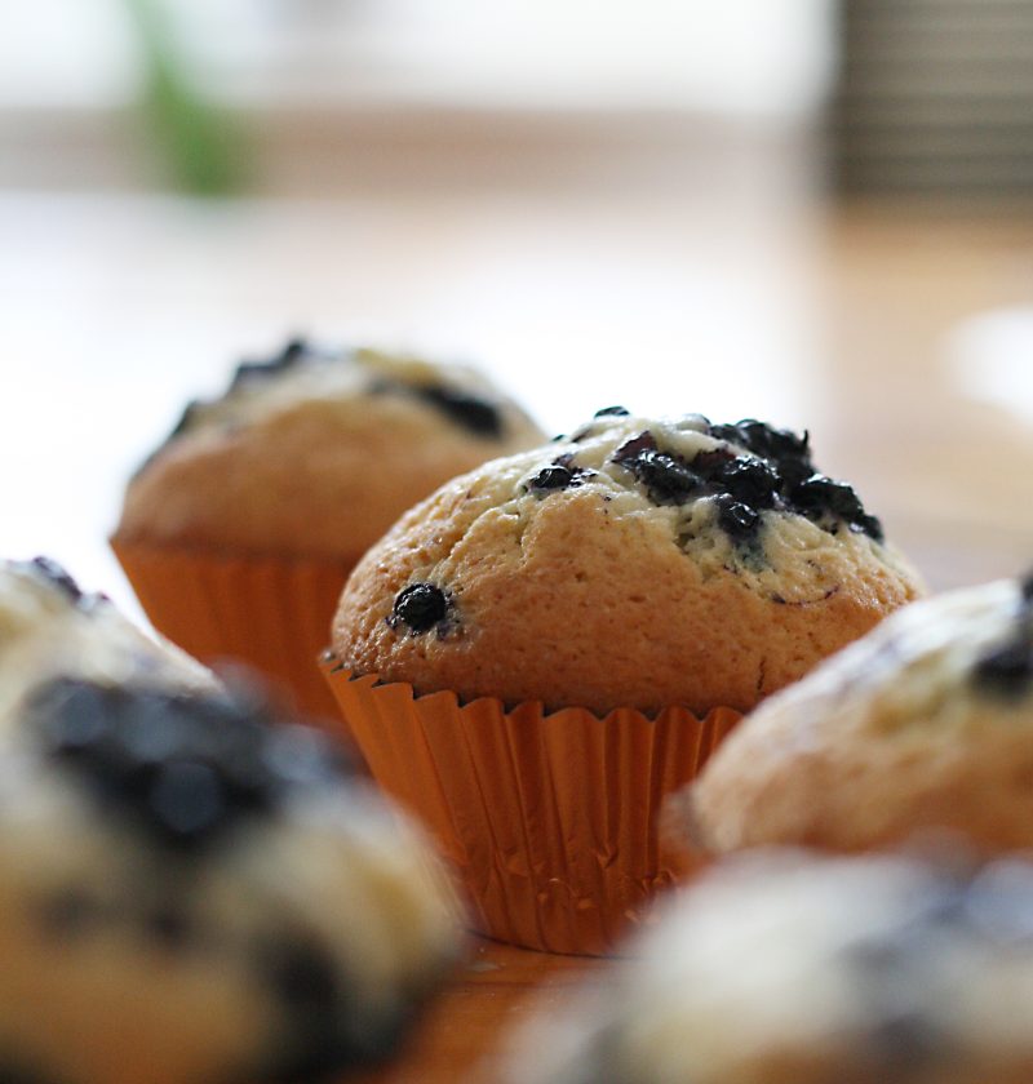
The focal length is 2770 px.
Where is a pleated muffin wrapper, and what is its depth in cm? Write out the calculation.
Location: (536, 802)
Edges: (323, 670), (683, 863)
Span in the image = √((683 - 323)² + (863 - 670)²) = 408 px
Real span ≈ 4.9 cm
Depth = focal length · real span / span in the image = 2770 · 4.9 / 408 = 33.3 cm
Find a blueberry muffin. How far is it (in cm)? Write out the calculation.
Location: (597, 651)
Edges: (421, 816), (808, 449)
Span in the image = √((808 - 421)² + (816 - 449)²) = 533 px
Real span ≈ 6.4 cm
Depth = focal length · real span / span in the image = 2770 · 6.4 / 533 = 33.3 cm
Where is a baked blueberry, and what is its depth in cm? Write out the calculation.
Location: (657, 470)
Edges: (623, 444), (691, 496)
Span in the image = √((691 - 623)² + (496 - 444)²) = 86 px
Real span ≈ 1.0 cm
Depth = focal length · real span / span in the image = 2770 · 1.0 / 86 = 32.2 cm
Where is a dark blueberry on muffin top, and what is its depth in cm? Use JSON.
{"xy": [54, 576], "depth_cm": 29.4}
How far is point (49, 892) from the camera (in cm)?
22.6
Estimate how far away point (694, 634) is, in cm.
32.2
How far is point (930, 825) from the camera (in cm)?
26.0
